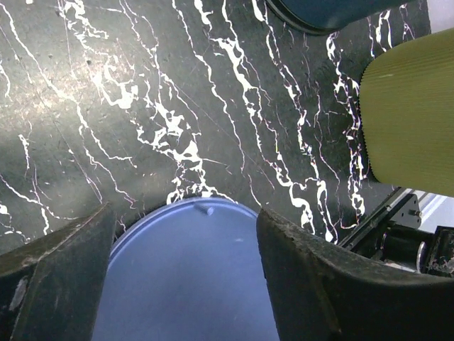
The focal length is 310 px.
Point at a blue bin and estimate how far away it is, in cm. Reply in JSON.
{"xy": [191, 285], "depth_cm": 33.2}
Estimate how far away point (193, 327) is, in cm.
34.1
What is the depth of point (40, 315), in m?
0.078
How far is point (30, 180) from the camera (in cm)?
24.7
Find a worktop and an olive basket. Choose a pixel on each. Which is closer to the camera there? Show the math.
Worktop: at (35, 106), depth ≈ 24.3 cm
Olive basket: at (432, 106), depth ≈ 35.3 cm
Comparison: 24.3 < 35.3
Answer: worktop
